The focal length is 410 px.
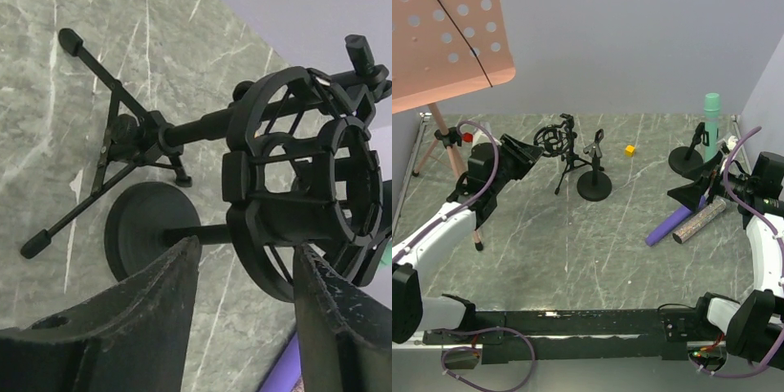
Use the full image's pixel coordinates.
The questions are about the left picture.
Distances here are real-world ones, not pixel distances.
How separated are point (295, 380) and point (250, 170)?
45.3 centimetres

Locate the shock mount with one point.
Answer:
[302, 191]

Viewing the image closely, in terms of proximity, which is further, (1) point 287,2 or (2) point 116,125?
(1) point 287,2

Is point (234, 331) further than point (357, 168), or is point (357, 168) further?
point (234, 331)

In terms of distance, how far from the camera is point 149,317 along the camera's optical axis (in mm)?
88

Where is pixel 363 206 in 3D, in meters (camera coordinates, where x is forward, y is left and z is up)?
(0.174, -0.074, -0.005)

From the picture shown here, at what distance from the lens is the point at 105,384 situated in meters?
0.065

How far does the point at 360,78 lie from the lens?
0.204 metres

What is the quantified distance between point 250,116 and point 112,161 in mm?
252

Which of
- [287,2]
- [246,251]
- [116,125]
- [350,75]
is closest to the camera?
[246,251]

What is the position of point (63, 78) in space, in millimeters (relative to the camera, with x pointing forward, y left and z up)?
(358, 106, 96)

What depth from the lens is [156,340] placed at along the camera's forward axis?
3.63 inches

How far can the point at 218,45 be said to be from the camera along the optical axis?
0.519m

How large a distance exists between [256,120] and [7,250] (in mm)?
235

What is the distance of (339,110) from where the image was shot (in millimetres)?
173

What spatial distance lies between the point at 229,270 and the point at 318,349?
1.343 feet

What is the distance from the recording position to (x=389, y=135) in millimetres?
826

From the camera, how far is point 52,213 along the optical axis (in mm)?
338
